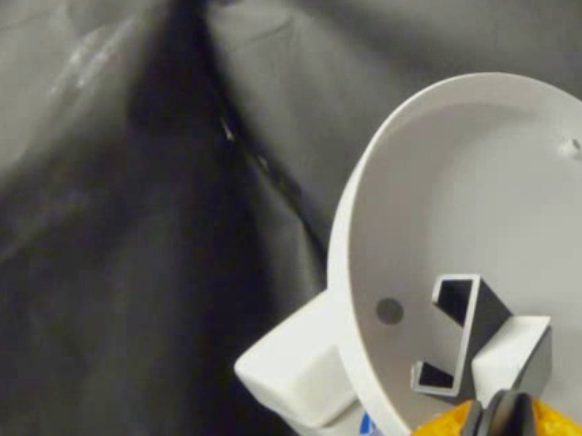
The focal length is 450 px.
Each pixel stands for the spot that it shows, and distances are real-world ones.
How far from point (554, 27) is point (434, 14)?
17.4 cm

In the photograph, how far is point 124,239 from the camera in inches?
20.45

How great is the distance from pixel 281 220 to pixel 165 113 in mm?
284

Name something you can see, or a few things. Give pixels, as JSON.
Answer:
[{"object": "raised white plastic toilet lid", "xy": [552, 256]}]

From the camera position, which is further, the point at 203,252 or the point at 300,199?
the point at 300,199

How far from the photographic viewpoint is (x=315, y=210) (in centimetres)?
81.6

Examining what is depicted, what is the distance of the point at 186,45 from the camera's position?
0.747m

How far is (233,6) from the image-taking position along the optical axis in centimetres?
78.3

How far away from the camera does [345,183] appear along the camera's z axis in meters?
0.749

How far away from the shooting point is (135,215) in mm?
548

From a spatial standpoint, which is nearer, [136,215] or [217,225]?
[136,215]

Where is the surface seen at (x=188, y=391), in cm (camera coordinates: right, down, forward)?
(-13.7, 21.2, 47.1)

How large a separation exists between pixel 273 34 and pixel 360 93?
8.75 inches

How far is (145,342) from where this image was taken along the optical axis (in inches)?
18.52

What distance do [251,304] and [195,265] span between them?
107 mm

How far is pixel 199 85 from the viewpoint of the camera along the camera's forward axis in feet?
2.468

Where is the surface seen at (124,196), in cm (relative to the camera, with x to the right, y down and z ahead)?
(-22.1, -3.1, 54.7)
